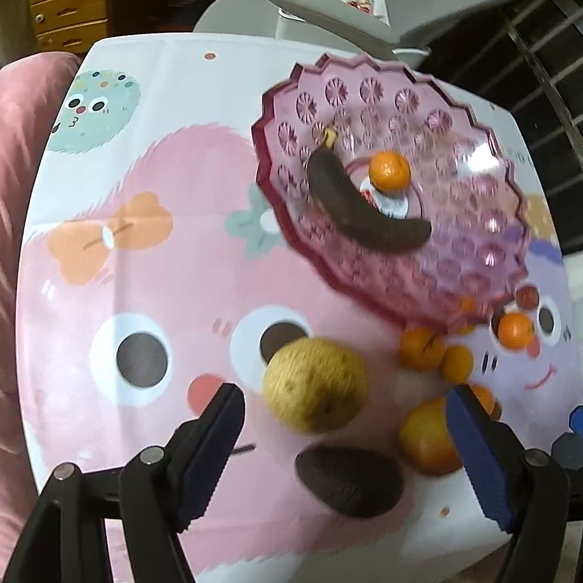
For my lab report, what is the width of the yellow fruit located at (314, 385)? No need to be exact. 7cm
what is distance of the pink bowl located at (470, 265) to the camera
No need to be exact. 30cm
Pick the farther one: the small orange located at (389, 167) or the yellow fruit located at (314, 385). the small orange
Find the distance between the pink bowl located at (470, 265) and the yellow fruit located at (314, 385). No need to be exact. 19cm
